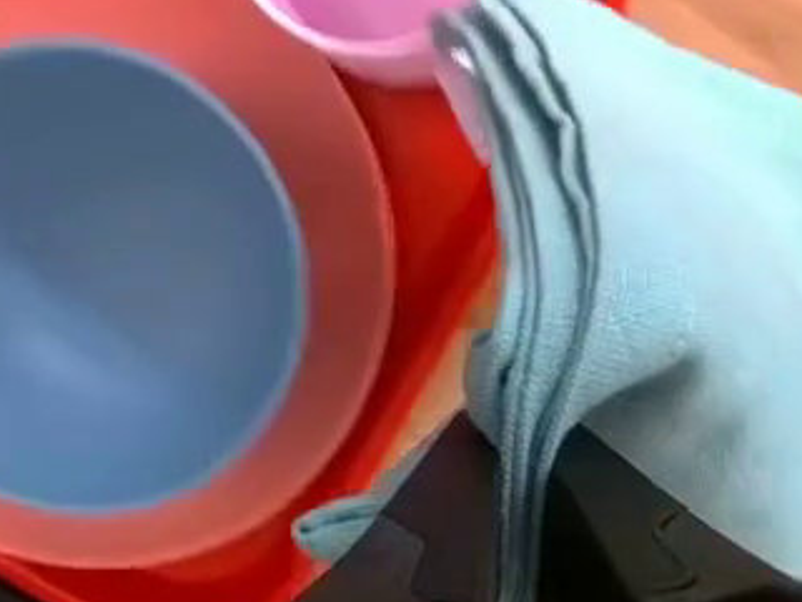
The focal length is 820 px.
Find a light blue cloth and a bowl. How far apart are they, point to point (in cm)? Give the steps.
Light blue cloth: at (687, 334), depth ≈ 10.5 cm
Bowl: at (73, 252), depth ≈ 31.9 cm
Difference in the image plane ≈ 17.4 cm
Depth difference = 31.9 - 10.5 = 21.4 cm
Total distance = sqrt(difference in the image plane^2 + depth difference^2) = sqrt(17.4^2 + 21.4^2) = 27.6 cm
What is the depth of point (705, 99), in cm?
12.5
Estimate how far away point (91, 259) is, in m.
0.319
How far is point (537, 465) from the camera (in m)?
0.086
